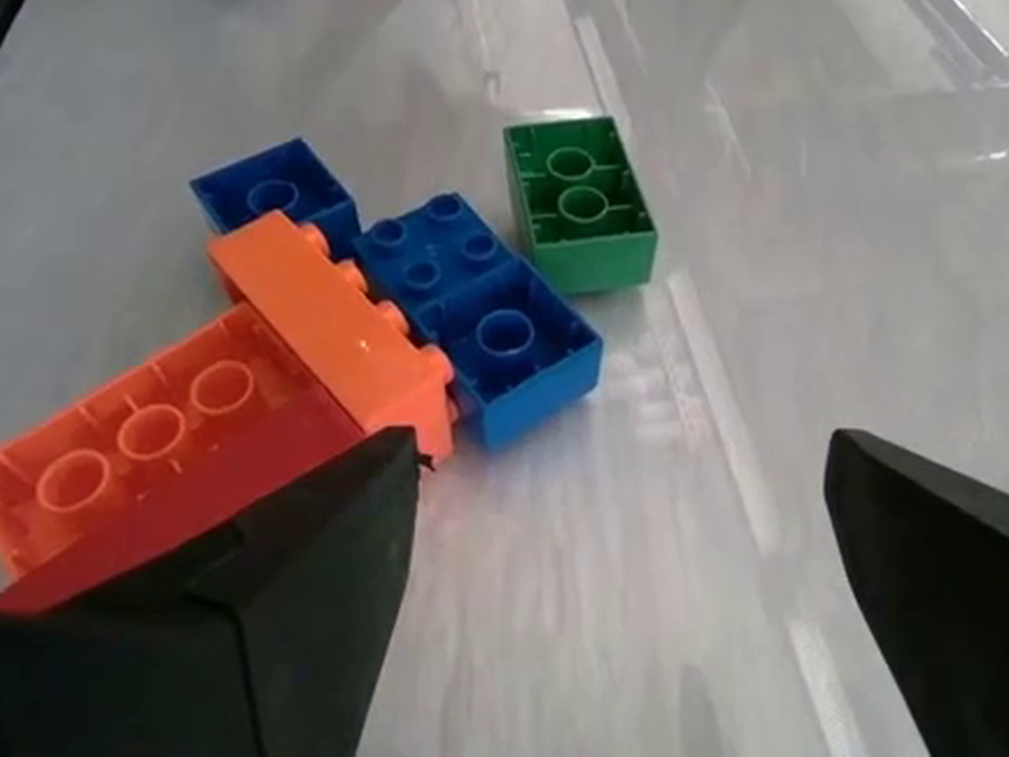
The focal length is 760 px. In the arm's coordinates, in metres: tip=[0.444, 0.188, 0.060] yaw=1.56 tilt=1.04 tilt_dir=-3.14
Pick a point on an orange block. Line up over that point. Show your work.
Orange block: at (157, 443)
Going straight down, the gripper lands at: (610, 605)
Gap right in the picture: about -0.090 m
Gap up in the picture: about 0.024 m
Picture right, in the arm's axes = (cos(yaw), sin(yaw)) = (cos(1.56), sin(1.56)) = (0.011, 1.000)
Picture up, in the arm's axes = (-sin(yaw), cos(yaw)) = (-1.000, 0.011)
Move = gap right * picture right + gap up * picture up = -0.090 * (0.011, 1.000) + 0.024 * (-1.000, 0.011) = (-0.025, -0.090) m
Goal = tip + move = (0.444, 0.188) + (-0.025, -0.090) = (0.419, 0.098) m
Length of the move = sqrt((-0.025)^2 + (-0.090)^2) = 0.093 m
Lined up before moving (within 0.02 m)? 0.093 >= 0.02, so no
